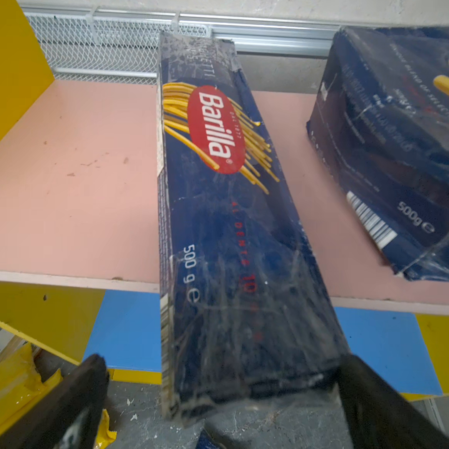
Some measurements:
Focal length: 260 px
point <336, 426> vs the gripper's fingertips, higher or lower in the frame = Lower
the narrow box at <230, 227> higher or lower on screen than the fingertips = Higher
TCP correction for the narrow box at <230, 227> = Right 0.004 meters and up 0.033 meters
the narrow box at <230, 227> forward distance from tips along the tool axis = 0.038 meters
